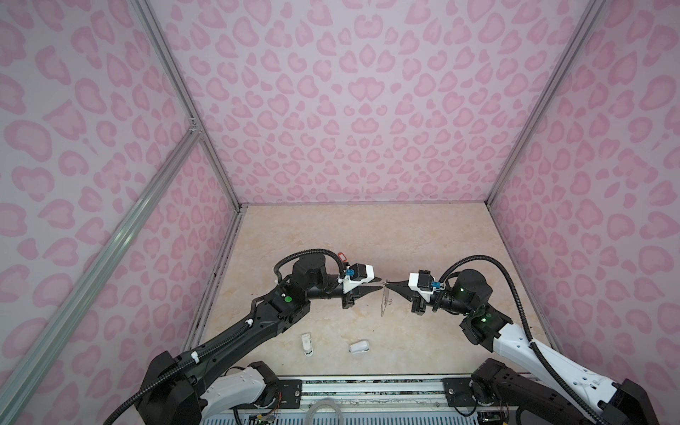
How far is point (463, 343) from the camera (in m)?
0.844
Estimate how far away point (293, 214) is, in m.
1.199
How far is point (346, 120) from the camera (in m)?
0.959
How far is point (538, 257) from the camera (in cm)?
97.7
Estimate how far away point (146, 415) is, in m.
0.419
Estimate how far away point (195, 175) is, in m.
0.970
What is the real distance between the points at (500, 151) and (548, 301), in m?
0.586
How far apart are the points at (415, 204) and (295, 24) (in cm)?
81.7
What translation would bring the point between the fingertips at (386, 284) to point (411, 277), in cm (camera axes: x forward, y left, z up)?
-9.7, -4.2, 3.6
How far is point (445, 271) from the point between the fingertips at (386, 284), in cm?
16.9
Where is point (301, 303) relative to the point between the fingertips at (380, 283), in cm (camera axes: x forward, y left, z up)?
-10.9, 18.1, -1.9
